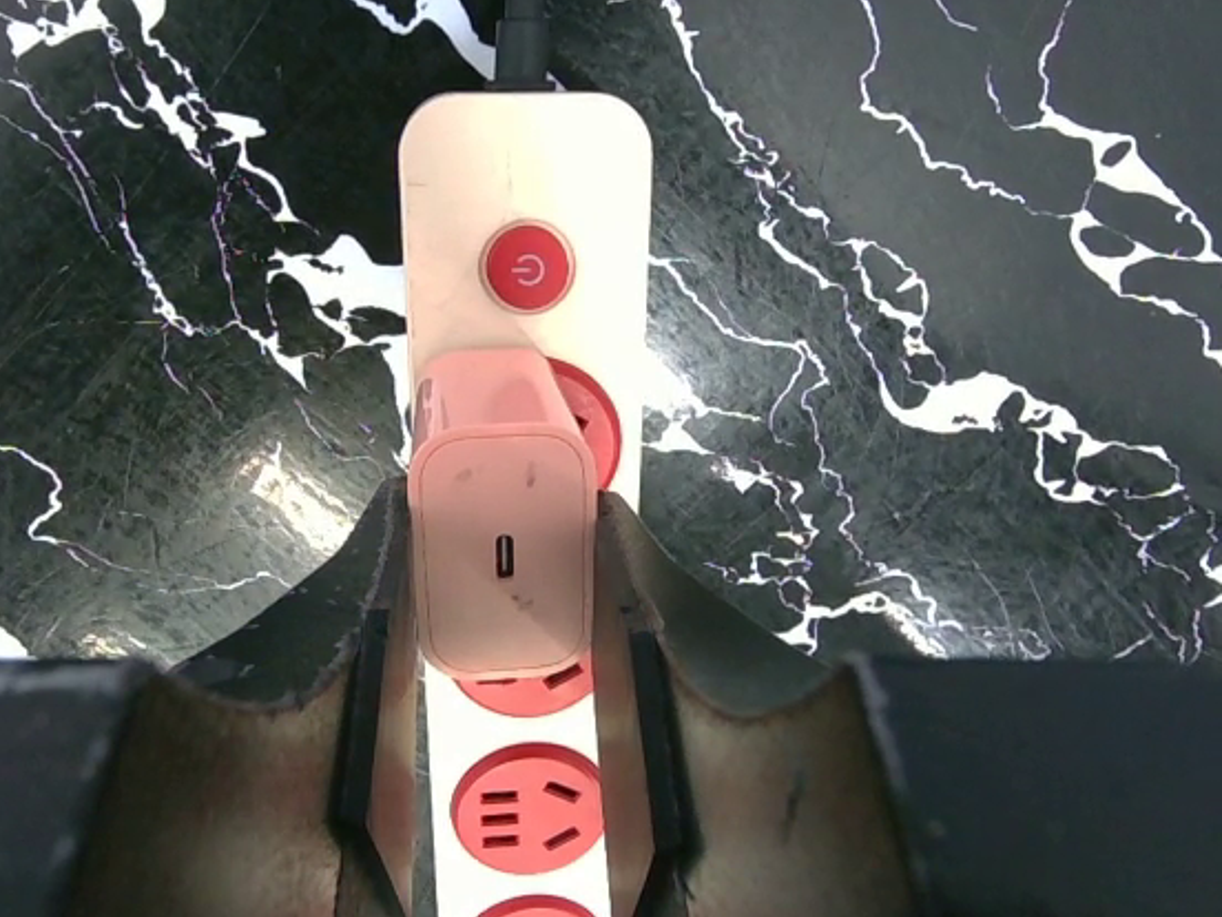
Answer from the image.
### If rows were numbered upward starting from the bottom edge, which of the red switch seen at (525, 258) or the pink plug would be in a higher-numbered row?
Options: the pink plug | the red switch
the red switch

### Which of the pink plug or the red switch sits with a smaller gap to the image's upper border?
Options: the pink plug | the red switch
the red switch

